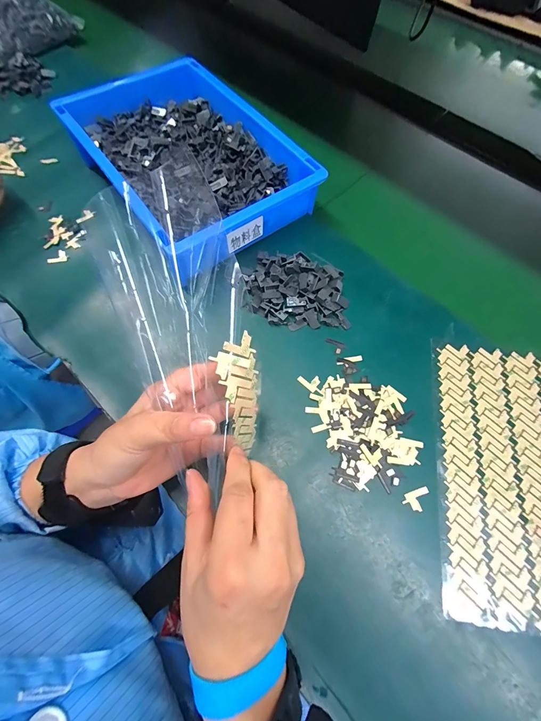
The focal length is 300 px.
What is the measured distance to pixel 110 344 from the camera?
343 mm

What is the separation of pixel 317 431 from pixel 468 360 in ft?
0.586

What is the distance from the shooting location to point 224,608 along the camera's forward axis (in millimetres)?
149

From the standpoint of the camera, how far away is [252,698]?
6.49 inches

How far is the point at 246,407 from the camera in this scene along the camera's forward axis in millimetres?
214

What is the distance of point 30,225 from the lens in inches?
15.82

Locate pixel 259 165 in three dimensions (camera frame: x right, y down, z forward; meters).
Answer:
(-0.014, -0.241, 0.372)

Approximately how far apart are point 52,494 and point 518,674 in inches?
14.83

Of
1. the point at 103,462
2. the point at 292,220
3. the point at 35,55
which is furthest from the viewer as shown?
the point at 35,55

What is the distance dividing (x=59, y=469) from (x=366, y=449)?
0.253 meters

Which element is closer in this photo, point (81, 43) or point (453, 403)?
point (453, 403)

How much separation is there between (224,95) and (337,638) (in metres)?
0.621

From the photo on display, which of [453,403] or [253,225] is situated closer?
[453,403]

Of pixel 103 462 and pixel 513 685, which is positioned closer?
pixel 103 462

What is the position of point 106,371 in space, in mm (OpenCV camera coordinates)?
(-179, 13, 329)

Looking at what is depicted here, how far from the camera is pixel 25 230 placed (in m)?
0.399

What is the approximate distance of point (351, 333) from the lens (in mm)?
333

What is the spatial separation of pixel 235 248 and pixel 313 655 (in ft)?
1.281

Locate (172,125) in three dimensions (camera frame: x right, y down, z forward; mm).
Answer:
(-135, -322, 413)

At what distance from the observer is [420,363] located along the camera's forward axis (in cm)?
31.9

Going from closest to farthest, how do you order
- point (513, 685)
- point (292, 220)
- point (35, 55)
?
point (513, 685) < point (292, 220) < point (35, 55)

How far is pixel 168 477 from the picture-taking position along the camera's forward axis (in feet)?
0.785

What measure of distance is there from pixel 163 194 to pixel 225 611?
398 millimetres
